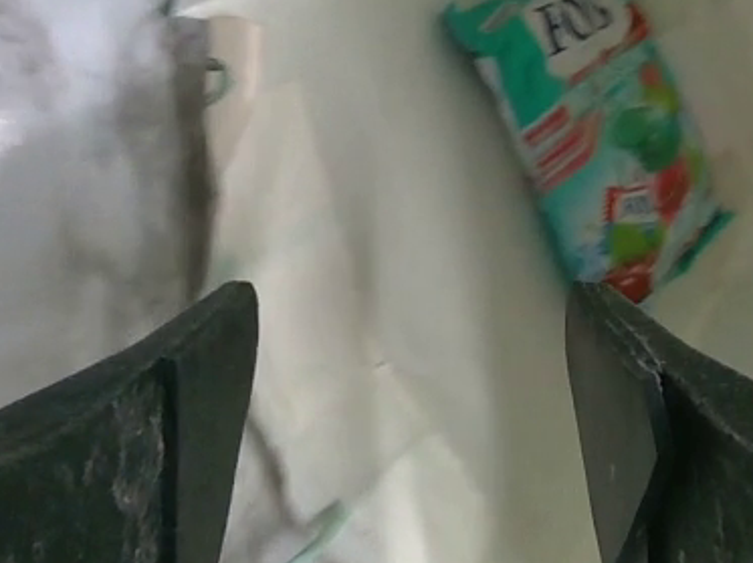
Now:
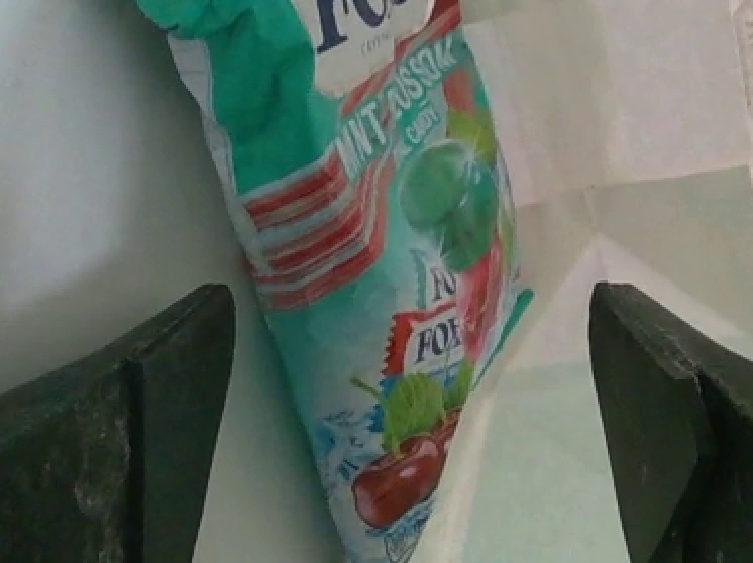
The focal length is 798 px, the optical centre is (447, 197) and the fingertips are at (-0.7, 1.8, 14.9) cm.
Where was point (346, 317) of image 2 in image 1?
[578, 189]
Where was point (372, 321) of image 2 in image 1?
[593, 190]
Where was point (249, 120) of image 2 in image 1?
[517, 93]
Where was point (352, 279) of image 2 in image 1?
[578, 168]
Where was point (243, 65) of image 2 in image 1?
[511, 66]
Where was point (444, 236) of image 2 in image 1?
[640, 153]
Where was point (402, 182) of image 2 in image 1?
[610, 123]
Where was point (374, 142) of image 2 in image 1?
[589, 101]
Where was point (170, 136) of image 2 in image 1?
[481, 108]
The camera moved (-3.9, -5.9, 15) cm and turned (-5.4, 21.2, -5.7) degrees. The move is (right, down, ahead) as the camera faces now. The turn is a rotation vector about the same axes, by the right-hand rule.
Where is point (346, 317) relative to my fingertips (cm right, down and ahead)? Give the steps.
Match in image 1: (578, 189)
Lens distortion: small
With the camera's turn undone = (578, 189) rotated by (5.4, -21.2, 5.7) degrees = (283, 111)
Disparity in y = 111 - 317 = -206 px
Pixels from centre = 111 - 197 = -86 px
Depth = (focal length · move down - pixels from centre · move ahead) / disparity = (798 · (-5.9) - (-86) · 15) / (-206) = (-4708.2 - (-1290)) / (-206) = -3418.2 / (-206) = 16.6 cm
Right of the camera = (x - centre x) · depth / focal length = (346 - 447) · 16.6 / 798 = -2.1 cm
Down from the camera = (y - centre y) · depth / focal length = (317 - 197) · 16.6 / 798 = 2.5 cm
Offset = (right, down, depth) - fingertips = (-2.1, 2.5, 16.6) - (-0.7, 1.8, 14.9) = (-1.4, 0.7, 1.7) cm
Would closing now pinch that exact spot? maybe
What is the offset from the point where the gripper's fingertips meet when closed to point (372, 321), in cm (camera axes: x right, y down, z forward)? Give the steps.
Match in image 1: (593, 190)
Lens distortion: small
With the camera's turn undone = (593, 190) rotated by (5.4, -21.2, 5.7) degrees = (298, 113)
Disparity in y = 113 - 321 = -208 px
Pixels from centre = 113 - 197 = -84 px
Depth = (focal length · move down - pixels from centre · move ahead) / disparity = (798 · (-5.9) - (-84) · 15) / (-208) = (-4708.2 - (-1260)) / (-208) = -3448.2 / (-208) = 16.6 cm
Right of the camera = (x - centre x) · depth / focal length = (372 - 447) · 16.6 / 798 = -1.6 cm
Down from the camera = (y - centre y) · depth / focal length = (321 - 197) · 16.6 / 798 = 2.6 cm
Offset = (right, down, depth) - fingertips = (-1.6, 2.6, 16.6) - (-0.7, 1.8, 14.9) = (-0.9, 0.8, 1.7) cm
Would closing now pinch that exact spot? maybe
